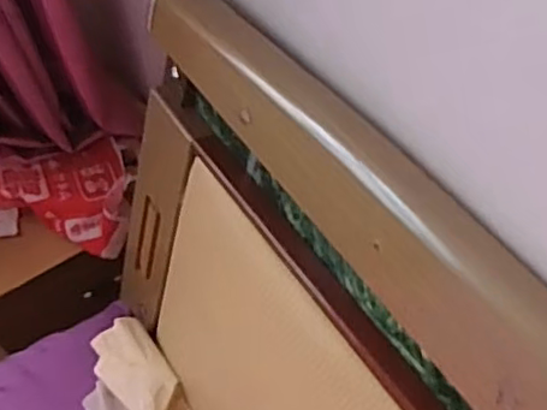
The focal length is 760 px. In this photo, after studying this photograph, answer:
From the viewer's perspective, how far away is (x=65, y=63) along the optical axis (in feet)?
3.931

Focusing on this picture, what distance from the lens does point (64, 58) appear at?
3.909 ft

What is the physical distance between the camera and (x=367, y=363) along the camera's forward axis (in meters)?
0.688

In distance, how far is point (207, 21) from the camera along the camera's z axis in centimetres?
79.7

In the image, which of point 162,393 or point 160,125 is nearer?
point 160,125

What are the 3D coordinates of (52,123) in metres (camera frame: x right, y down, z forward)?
(-0.363, -0.134, 1.246)

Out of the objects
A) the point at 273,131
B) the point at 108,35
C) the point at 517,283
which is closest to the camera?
the point at 517,283

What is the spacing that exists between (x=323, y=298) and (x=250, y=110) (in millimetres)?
196

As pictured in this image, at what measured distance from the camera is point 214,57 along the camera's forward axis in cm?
77.4

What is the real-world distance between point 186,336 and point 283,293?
26.9 cm

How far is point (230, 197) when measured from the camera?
0.818 metres

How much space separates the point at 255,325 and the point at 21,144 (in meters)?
0.634

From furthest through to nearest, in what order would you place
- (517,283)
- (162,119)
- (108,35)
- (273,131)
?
1. (108,35)
2. (162,119)
3. (273,131)
4. (517,283)

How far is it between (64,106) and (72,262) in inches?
12.24

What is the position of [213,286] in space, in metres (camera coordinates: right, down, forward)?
(-0.072, 0.098, 0.909)

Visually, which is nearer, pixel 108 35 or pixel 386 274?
pixel 386 274

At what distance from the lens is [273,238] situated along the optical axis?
0.781 metres

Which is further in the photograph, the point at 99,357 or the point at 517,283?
the point at 99,357

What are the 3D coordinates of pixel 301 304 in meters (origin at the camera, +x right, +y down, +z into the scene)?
(0.028, 0.099, 0.757)

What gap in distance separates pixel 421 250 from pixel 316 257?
0.571 ft

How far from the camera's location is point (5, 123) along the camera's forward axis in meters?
1.237

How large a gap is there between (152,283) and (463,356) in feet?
1.850

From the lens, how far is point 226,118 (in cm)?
77.4
